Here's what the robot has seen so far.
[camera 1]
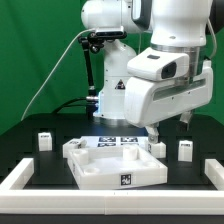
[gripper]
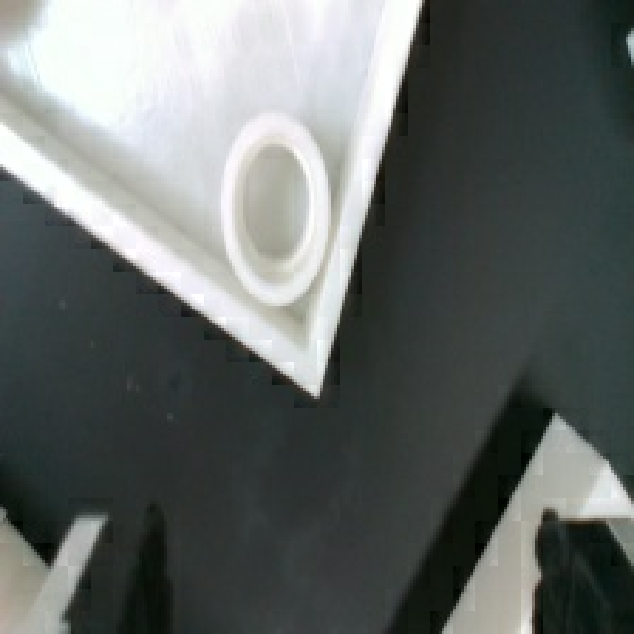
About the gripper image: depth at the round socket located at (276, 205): 16cm.
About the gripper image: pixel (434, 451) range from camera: 18cm.
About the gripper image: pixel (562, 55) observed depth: 17cm.
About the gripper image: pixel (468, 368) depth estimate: 17cm.
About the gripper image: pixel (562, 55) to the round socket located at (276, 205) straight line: 11cm.
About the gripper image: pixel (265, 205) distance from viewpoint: 16cm.
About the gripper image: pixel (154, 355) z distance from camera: 16cm.
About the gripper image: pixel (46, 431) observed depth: 16cm.
